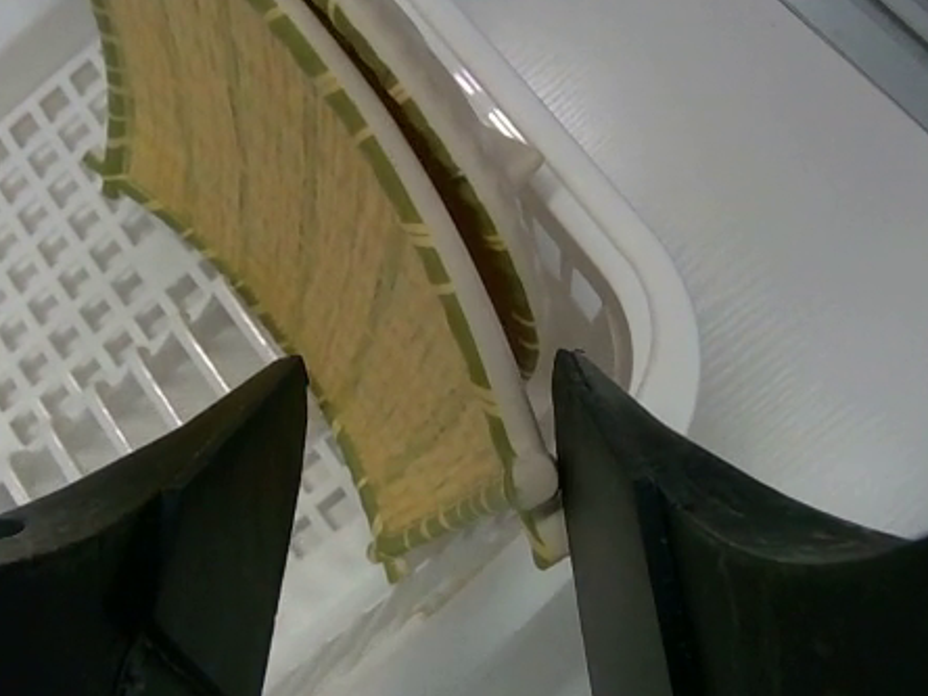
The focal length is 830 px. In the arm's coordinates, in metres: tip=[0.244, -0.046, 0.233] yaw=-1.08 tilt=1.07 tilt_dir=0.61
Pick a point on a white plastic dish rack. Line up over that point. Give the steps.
White plastic dish rack: at (24, 329)
Going straight down, the gripper lands at: (478, 385)
Gap right in the picture ≈ -0.240 m
Gap up in the picture ≈ 0.035 m
Picture right, in the arm's axes = (cos(yaw), sin(yaw)) = (cos(-1.08), sin(-1.08)) = (0.471, -0.882)
Picture up, in the arm's axes = (-sin(yaw), cos(yaw)) = (0.882, 0.471)
Move = gap right × picture right + gap up × picture up = -0.240 × (0.471, -0.882) + 0.035 × (0.882, 0.471) = (-0.082, 0.228) m
Target = tip + move = (0.244, -0.046) + (-0.082, 0.228) = (0.162, 0.182) m
Distance to move = √((-0.082)² + 0.228²) = 0.242 m
Lined up before the move (within 0.02 m)? 0.242 ≥ 0.02, so no
